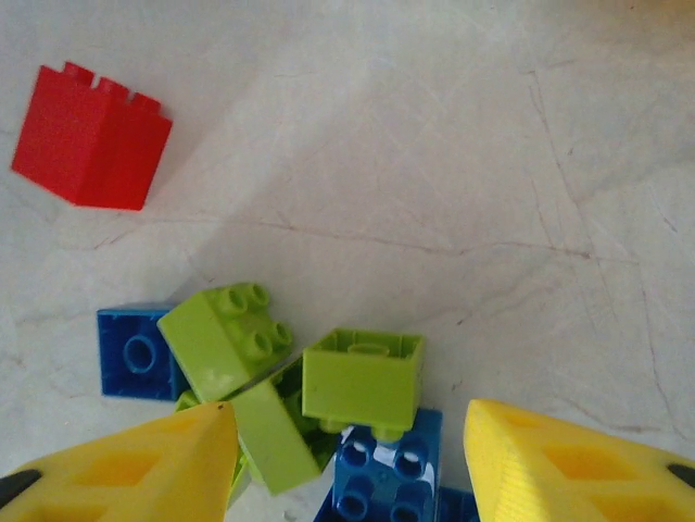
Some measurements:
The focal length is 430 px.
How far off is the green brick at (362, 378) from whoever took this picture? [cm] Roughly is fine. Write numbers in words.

twelve centimetres

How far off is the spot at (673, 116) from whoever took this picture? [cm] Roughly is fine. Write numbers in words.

twelve centimetres

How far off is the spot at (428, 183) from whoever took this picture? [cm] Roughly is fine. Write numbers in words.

fourteen centimetres

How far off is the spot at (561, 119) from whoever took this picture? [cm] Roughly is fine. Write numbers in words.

thirteen centimetres

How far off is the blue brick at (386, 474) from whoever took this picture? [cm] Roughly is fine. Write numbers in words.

thirteen centimetres

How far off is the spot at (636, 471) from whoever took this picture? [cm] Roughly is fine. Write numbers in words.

six centimetres

